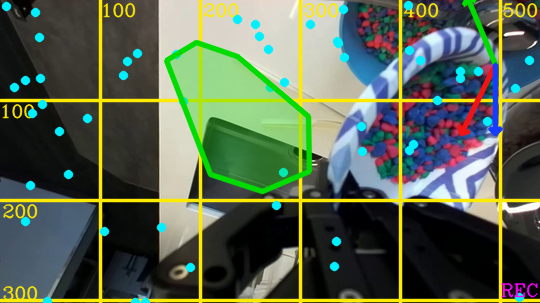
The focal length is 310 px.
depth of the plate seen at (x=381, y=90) 12.8 centimetres.
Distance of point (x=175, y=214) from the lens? 105.5 centimetres.
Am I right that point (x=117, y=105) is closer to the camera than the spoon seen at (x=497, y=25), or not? No.
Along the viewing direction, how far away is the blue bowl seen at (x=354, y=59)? 29.0 centimetres.
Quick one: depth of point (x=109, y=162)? 313.3 centimetres.
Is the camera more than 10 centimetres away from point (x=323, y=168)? Yes.
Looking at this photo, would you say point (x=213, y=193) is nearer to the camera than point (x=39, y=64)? Yes.
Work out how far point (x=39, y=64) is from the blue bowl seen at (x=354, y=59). 241.4 centimetres.
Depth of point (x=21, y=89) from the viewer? 233.8 centimetres.
